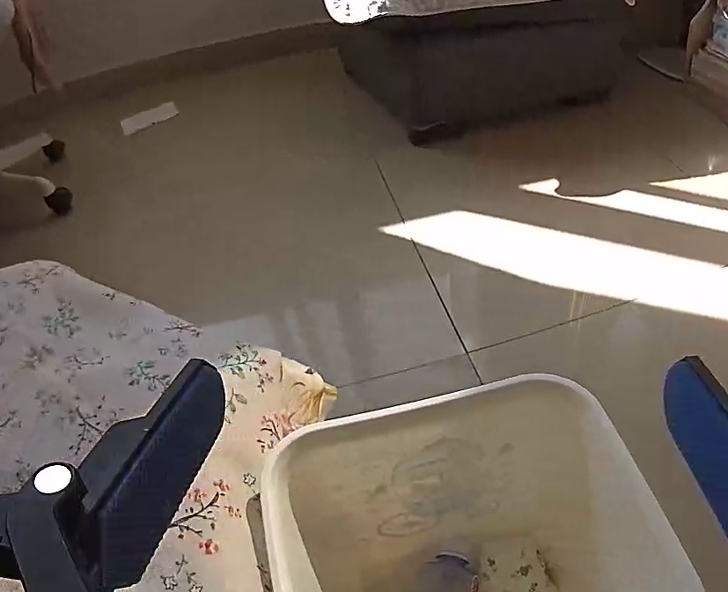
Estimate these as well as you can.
Operator: Report the depth value at the white bin at (659, 565). A rough figure will do.
Robot: The camera sees the white bin at (659, 565) at a depth of 25 cm.
Operator: Please report the distance between the lens and the point at (157, 449). A rough figure will do.
Robot: The point at (157, 449) appears at a camera distance of 9 cm.
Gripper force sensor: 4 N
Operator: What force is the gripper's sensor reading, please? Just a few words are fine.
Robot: 4 N
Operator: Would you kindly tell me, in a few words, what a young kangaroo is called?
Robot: A joey
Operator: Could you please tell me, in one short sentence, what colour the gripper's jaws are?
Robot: The gripper's jaws are dark blue.
Operator: the depth at the point at (392, 136)? A rough figure will do.
Robot: In this image, the depth of the point at (392, 136) is roughly 117 cm.
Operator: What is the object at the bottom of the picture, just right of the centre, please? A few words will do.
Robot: An open bin
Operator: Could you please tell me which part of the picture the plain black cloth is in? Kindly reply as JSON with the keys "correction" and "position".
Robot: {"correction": "The cloth is not plain black; it is pale with a floral pattern.", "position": "lower left"}
